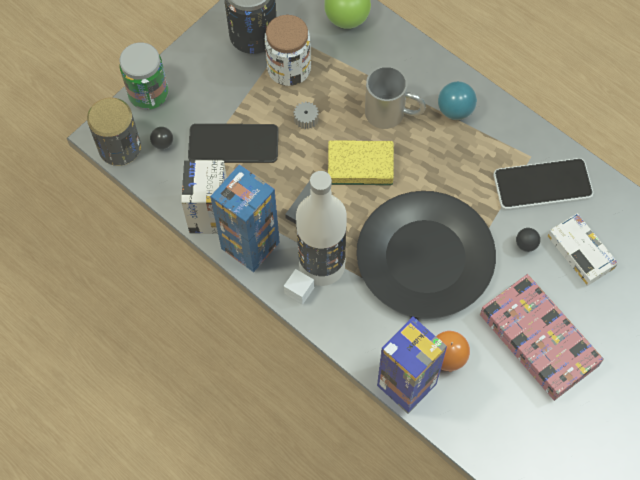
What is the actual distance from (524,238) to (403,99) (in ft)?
1.019

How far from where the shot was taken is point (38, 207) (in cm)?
266.7

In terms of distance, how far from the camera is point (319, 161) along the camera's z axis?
78.93 inches

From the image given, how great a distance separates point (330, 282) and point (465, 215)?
0.254m

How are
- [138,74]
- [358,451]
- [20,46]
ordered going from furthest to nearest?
[20,46] > [358,451] > [138,74]

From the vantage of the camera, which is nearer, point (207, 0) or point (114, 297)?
point (114, 297)

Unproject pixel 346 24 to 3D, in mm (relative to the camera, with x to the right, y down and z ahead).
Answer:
(47, -383, 2076)

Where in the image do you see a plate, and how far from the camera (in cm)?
(426, 254), 192.6 cm

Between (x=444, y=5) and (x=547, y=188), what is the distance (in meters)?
1.045

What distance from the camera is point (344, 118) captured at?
80.30 inches

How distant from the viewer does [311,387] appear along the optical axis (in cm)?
248.5

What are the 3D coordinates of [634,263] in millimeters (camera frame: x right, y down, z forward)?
(517, 39, 1921)

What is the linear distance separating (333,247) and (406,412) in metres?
0.284

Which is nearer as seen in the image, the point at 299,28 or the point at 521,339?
the point at 521,339

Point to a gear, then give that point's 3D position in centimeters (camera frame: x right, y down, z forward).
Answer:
[306, 115], at (-2.3, -21.5, 201.6)

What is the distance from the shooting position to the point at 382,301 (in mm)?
1879

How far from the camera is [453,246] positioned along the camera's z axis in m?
1.932

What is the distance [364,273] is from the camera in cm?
190.0

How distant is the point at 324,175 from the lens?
1.654 meters
